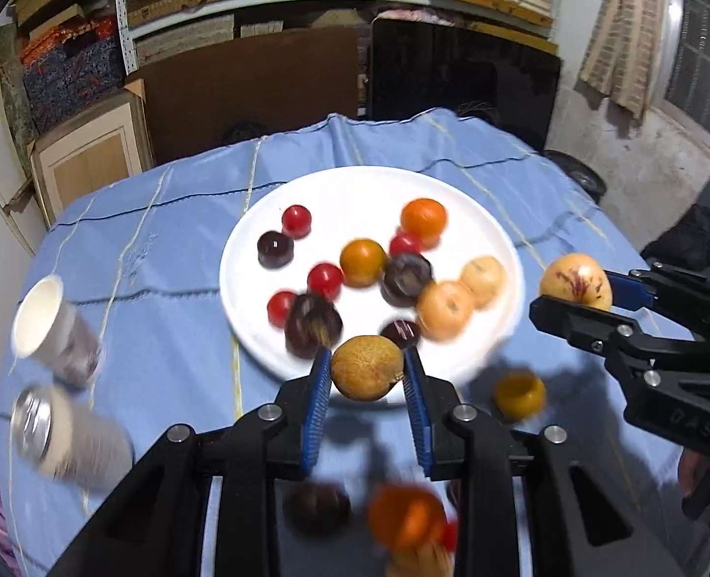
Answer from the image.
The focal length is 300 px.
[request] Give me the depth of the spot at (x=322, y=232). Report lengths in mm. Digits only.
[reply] 299
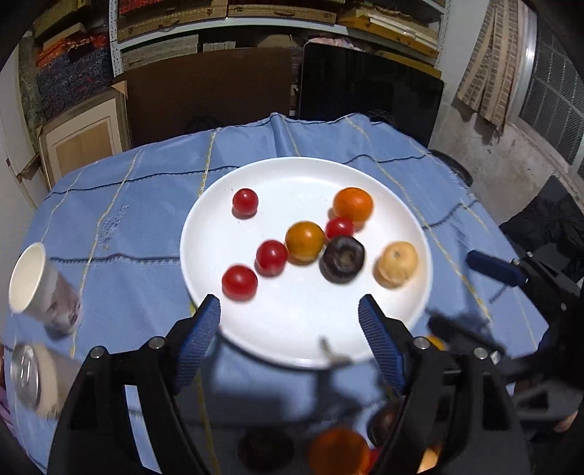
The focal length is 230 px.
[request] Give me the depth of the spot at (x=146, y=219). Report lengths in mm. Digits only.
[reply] 250
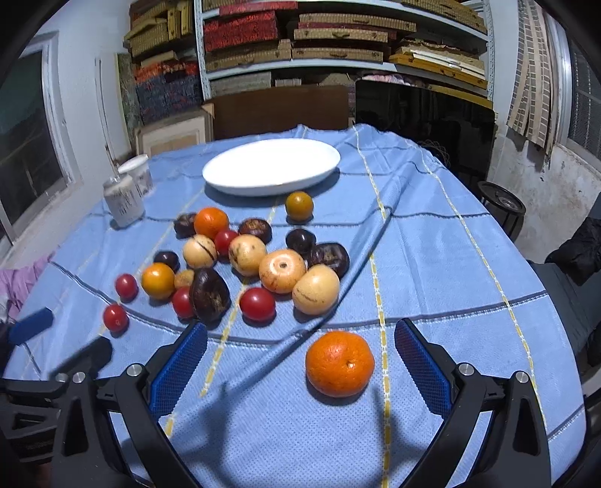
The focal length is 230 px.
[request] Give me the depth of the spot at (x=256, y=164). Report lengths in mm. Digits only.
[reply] 456
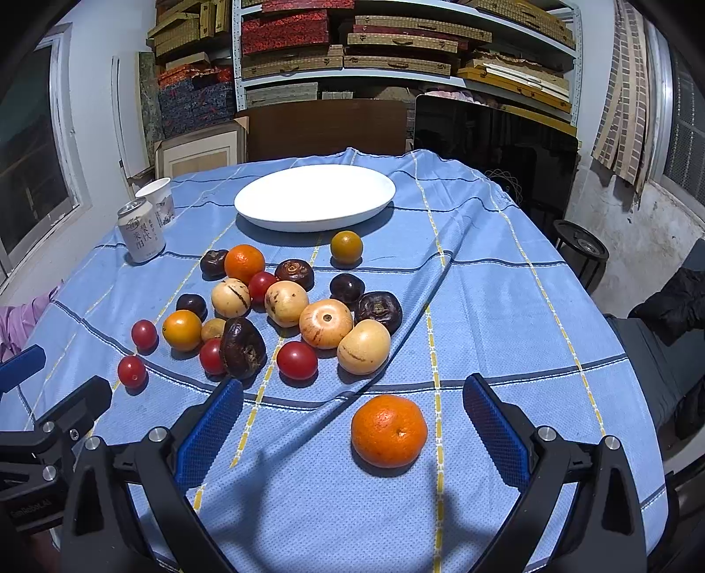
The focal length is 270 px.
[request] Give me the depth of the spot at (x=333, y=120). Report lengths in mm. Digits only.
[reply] 1149
